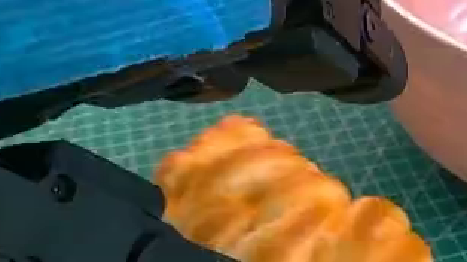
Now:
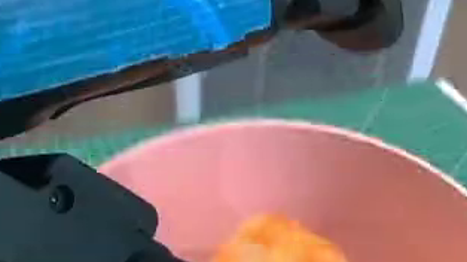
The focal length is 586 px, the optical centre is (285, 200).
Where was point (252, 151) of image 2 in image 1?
out of view
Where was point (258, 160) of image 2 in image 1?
out of view
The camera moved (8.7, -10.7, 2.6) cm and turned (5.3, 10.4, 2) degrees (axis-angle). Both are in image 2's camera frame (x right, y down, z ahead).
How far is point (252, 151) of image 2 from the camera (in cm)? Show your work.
In image 1: out of view, so can't triangulate
Depth by eye ≈ 29.7 cm
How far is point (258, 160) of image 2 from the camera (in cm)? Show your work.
In image 1: out of view, so can't triangulate
Depth by eye ≈ 30.0 cm
